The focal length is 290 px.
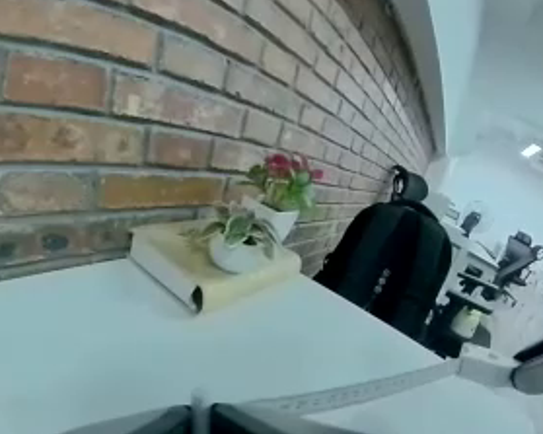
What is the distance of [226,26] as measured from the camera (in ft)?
1.253

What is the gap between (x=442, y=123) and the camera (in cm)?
185.2

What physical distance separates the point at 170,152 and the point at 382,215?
2.128ft

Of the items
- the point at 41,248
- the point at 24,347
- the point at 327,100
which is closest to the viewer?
the point at 24,347

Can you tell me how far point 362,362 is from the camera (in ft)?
1.097

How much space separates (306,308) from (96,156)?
1.110 feet

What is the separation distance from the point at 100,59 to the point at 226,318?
316mm

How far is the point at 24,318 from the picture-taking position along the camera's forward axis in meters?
0.197

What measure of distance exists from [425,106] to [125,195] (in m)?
1.812

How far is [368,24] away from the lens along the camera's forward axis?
749mm

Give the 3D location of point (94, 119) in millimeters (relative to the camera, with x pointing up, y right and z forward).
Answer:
(112, -182, 275)

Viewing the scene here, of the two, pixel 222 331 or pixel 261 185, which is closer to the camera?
pixel 222 331

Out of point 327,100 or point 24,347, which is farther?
point 327,100

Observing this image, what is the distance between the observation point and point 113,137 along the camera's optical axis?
0.301 meters

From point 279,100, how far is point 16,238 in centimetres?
47.9

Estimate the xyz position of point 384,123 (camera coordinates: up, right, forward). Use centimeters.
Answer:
(36.4, 44.3, 116.3)

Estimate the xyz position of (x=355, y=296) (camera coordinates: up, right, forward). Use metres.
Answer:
(-0.221, 0.244, 0.833)

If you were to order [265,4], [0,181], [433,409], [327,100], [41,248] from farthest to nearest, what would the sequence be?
1. [327,100]
2. [265,4]
3. [433,409]
4. [41,248]
5. [0,181]

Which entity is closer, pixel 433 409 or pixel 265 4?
pixel 433 409

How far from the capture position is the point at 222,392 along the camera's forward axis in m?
0.220

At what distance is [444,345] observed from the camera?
1.266 meters

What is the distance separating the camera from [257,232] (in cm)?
31.6

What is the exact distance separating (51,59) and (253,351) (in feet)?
1.168
